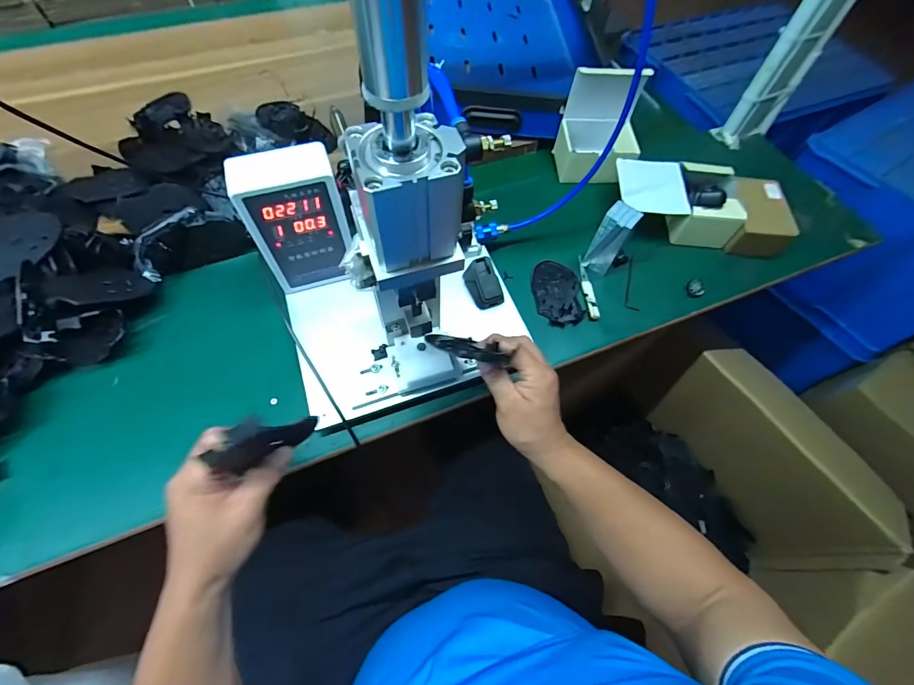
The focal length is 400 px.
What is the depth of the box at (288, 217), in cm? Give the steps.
Endpoints: (274, 149), (310, 287)
Actual size: about 17.7 cm
Apparent size = sqrt((310 - 274)^2 + (287 - 149)^2) = 143 px
Distance = focal length * actual size / apparent size = 400 * 17.7 / 143 = 49.5 cm
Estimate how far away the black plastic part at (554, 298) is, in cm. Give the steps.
Endpoints: (556, 261), (556, 326)
Actual size: about 9.7 cm
Apparent size = 326 - 261 = 65 px
Distance = focal length * actual size / apparent size = 400 * 9.7 / 65 = 59.7 cm
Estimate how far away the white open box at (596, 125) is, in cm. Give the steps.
Endpoints: (596, 68), (596, 183)
Actual size: about 19.1 cm
Apparent size = 183 - 68 = 115 px
Distance = focal length * actual size / apparent size = 400 * 19.1 / 115 = 66.4 cm
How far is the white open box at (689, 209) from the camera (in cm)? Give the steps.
Endpoints: (623, 202), (743, 207)
Actual size: about 19.4 cm
Apparent size = sqrt((743 - 623)^2 + (207 - 202)^2) = 120 px
Distance = focal length * actual size / apparent size = 400 * 19.4 / 120 = 64.7 cm
